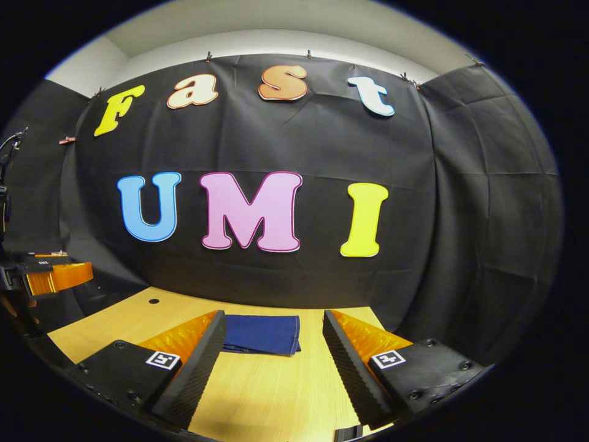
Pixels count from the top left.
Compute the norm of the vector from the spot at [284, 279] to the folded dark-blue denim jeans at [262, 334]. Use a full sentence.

distance from the spot at [284, 279] to the folded dark-blue denim jeans at [262, 334] is roughly 10.0 inches

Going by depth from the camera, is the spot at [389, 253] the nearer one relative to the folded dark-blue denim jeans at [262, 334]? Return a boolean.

False

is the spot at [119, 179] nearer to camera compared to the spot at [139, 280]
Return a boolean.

True

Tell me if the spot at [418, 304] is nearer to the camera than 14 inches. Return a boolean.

False

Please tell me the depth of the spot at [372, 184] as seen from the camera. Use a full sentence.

The distance from the camera to the spot at [372, 184] is 27.5 inches.

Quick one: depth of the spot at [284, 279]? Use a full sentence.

The estimated depth of the spot at [284, 279] from the camera is 28.5 inches.

